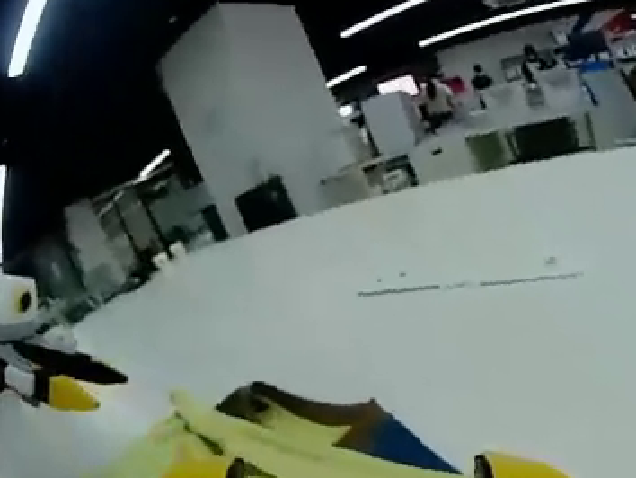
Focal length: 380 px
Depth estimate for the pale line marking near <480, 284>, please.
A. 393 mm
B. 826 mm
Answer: A.
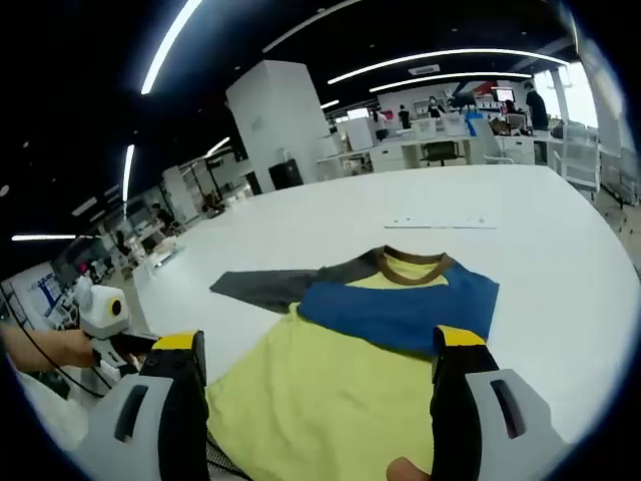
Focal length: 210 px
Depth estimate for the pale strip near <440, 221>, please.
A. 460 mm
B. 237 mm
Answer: A.
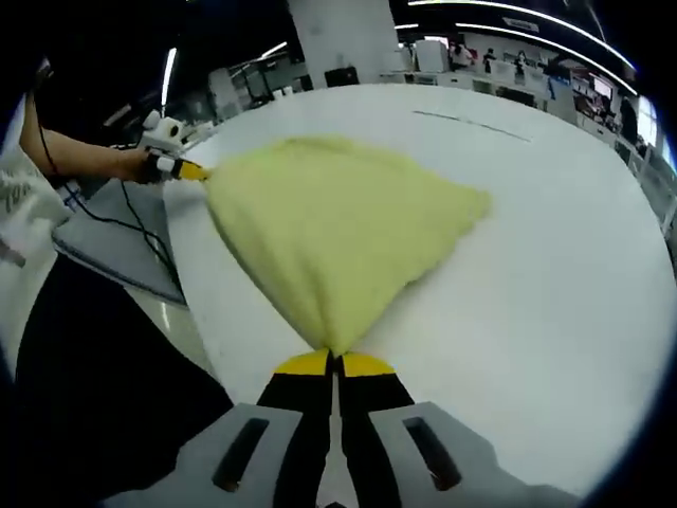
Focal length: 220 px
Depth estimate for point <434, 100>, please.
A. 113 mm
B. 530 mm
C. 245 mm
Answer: B.
